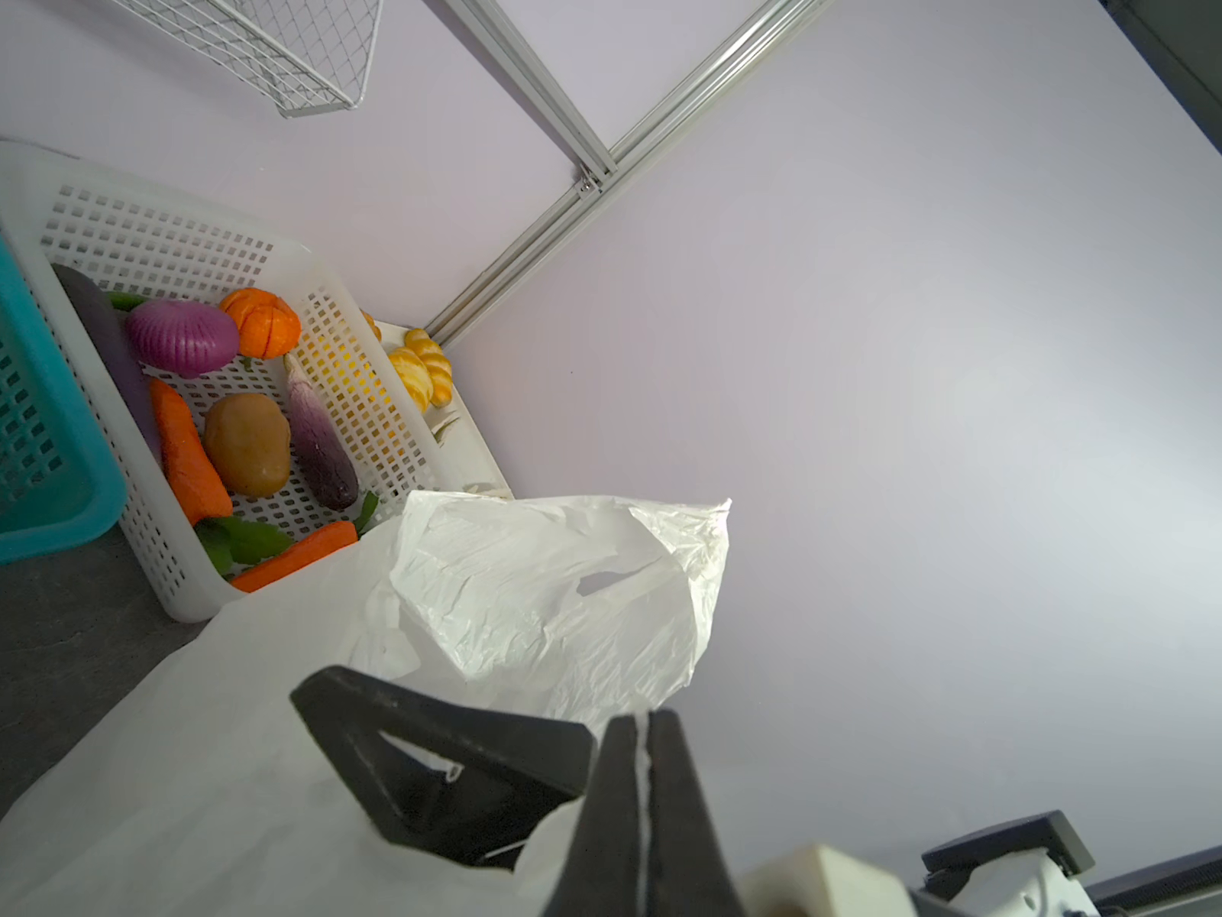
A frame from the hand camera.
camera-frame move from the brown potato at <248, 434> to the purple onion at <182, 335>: 5 cm left, 8 cm up and 1 cm back
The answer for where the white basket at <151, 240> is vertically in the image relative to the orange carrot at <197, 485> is up.
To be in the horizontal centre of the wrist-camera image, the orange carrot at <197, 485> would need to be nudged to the right.
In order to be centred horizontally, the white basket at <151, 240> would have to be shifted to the right.
